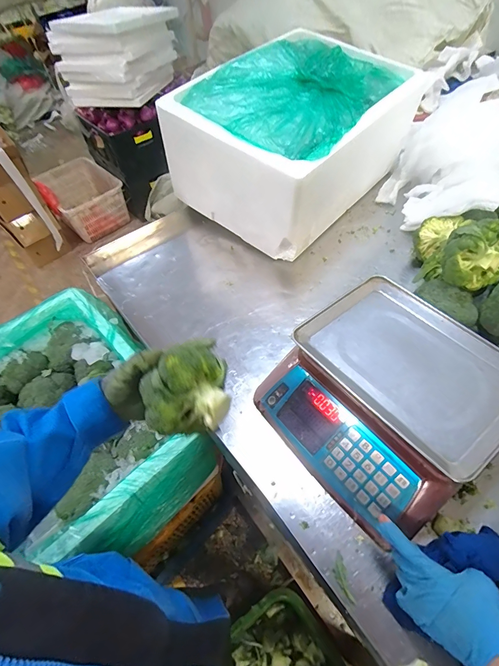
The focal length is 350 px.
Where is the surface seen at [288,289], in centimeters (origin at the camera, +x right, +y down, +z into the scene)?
(9.2, -10.4, 82.4)

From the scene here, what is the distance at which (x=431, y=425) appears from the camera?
49.6cm

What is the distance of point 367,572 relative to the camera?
483mm

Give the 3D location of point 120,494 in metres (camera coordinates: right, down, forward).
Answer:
(-0.216, 0.270, 0.579)

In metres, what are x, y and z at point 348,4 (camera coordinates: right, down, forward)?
(0.387, -1.277, 1.347)

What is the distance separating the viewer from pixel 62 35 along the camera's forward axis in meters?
1.511

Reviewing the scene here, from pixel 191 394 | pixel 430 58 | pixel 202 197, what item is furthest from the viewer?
pixel 430 58

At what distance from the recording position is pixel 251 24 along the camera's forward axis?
1495 millimetres

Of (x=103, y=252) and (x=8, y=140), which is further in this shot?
(x=8, y=140)

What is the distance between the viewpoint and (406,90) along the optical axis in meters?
0.800

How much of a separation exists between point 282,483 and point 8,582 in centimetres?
43.5

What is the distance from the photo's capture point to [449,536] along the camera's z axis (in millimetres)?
443

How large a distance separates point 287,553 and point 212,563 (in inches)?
11.27

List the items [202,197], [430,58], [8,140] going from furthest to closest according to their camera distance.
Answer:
[8,140]
[430,58]
[202,197]

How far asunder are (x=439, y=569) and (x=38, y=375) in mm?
821

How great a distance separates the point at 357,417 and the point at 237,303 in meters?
0.379

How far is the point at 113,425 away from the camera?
44.0 centimetres

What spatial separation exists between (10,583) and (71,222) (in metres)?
2.277

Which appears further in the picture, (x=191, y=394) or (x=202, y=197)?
(x=202, y=197)

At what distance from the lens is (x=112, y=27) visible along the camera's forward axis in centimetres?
141.7

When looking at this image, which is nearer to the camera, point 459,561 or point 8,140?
point 459,561

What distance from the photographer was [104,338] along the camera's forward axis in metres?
0.792

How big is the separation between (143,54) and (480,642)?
2271 mm
